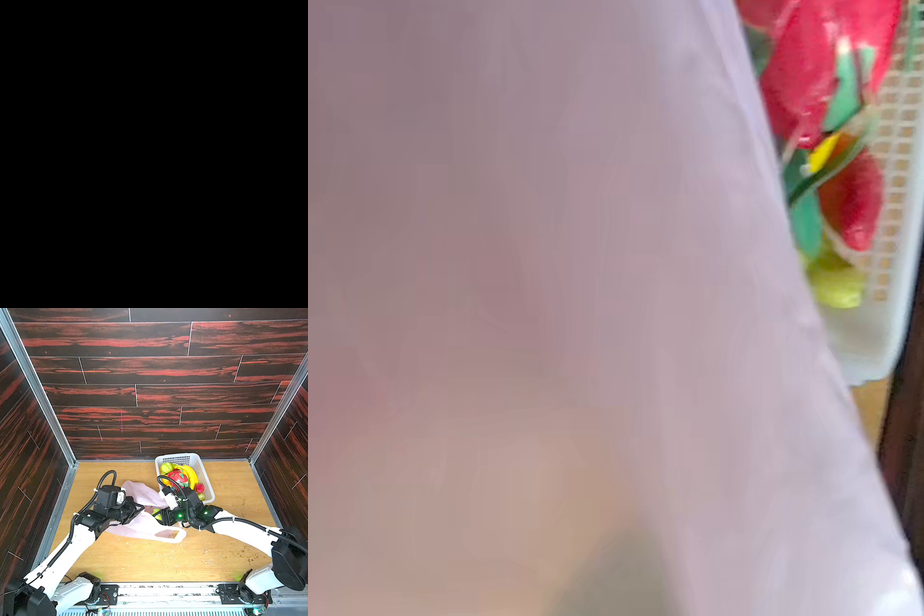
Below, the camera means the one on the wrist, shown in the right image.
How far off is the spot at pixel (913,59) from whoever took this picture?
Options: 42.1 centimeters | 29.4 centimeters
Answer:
42.1 centimeters
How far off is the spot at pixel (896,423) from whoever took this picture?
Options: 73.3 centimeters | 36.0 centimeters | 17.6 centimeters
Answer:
73.3 centimeters
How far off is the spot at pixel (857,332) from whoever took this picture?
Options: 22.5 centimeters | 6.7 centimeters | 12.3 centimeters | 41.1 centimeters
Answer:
41.1 centimeters
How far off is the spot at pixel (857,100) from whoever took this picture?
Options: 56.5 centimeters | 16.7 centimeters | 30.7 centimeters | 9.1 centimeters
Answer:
30.7 centimeters
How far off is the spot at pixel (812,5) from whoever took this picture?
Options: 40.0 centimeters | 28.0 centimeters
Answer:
28.0 centimeters
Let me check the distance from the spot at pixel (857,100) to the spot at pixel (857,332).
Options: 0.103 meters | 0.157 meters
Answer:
0.157 meters
